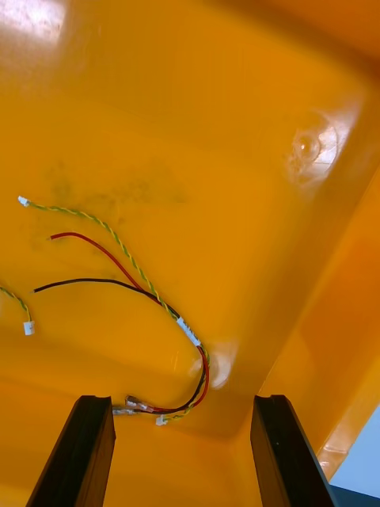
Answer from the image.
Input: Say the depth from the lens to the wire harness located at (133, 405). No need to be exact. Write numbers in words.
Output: twenty-two centimetres
